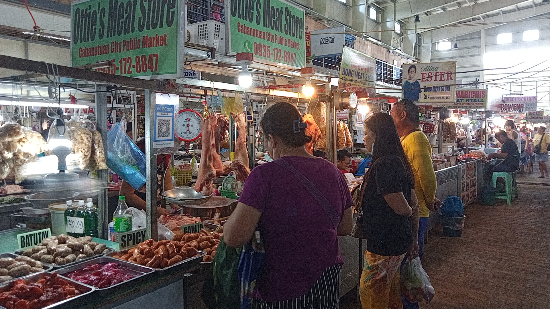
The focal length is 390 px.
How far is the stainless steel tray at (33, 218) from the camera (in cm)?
337.3
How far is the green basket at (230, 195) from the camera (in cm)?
507.0
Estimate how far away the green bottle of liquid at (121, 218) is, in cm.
287.9
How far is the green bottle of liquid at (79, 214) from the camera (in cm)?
301.4
